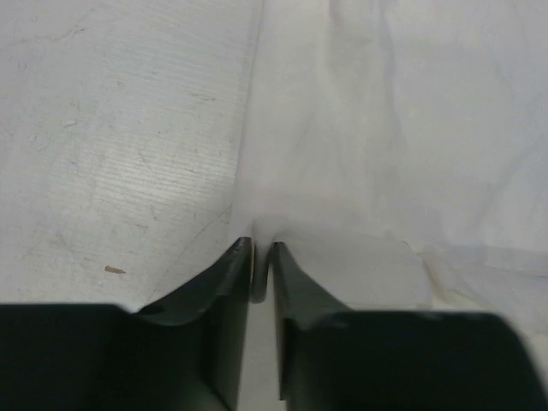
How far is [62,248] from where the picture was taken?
8.01 inches

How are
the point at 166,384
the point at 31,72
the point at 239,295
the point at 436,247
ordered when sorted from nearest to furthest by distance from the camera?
1. the point at 166,384
2. the point at 239,295
3. the point at 31,72
4. the point at 436,247

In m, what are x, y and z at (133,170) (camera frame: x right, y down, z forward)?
(-0.087, -0.024, 0.210)

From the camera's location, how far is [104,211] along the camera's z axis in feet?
0.68

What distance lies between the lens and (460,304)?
0.24m

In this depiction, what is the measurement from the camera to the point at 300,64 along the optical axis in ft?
0.74

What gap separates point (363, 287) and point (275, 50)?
6.71 inches

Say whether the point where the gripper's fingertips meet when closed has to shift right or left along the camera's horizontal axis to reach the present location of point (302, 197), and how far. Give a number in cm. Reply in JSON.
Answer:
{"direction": "right", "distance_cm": 2.5}

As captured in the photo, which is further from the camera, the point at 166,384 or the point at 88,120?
the point at 88,120

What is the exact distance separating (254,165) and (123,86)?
95 millimetres

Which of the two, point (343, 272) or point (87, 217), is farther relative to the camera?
point (343, 272)

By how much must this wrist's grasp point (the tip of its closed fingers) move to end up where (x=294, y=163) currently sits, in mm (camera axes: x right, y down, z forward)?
(20, -47, 73)

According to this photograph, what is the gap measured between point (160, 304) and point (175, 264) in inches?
5.56

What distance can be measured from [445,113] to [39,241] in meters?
0.28

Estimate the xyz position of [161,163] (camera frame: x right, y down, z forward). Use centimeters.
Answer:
(-7.0, -2.9, 21.3)

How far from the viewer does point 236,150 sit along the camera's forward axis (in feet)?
0.72

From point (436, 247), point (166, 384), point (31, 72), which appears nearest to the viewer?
point (166, 384)

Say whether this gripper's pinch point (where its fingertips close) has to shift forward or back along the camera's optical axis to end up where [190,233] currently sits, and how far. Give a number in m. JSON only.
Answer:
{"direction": "forward", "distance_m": 0.066}

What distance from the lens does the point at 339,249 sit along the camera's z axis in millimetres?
229

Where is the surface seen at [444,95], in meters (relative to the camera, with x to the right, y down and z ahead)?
(0.125, -0.083, 0.242)

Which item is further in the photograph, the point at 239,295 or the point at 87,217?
the point at 87,217

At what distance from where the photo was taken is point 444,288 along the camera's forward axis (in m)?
0.24

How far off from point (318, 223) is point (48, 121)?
0.589ft

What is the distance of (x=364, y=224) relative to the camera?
0.23 metres

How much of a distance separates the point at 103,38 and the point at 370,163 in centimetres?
18.9

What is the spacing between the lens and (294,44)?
225 millimetres

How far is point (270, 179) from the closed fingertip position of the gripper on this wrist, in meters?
0.08
